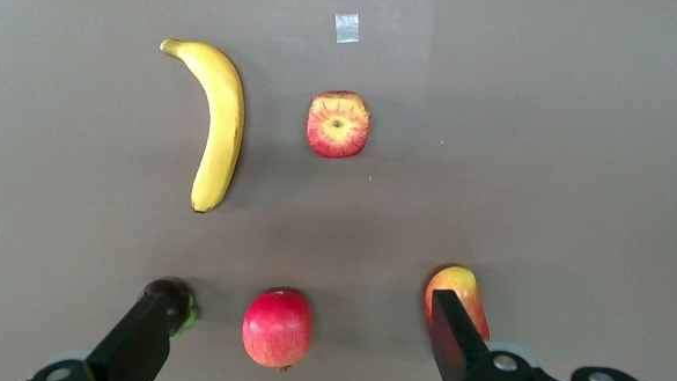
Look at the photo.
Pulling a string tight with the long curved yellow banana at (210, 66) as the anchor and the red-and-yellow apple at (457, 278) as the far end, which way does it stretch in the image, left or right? Right
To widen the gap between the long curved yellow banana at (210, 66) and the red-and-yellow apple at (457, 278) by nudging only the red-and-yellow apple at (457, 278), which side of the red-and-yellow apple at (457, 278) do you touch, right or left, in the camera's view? Left
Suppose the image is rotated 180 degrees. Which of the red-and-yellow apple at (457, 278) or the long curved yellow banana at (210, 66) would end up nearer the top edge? The red-and-yellow apple
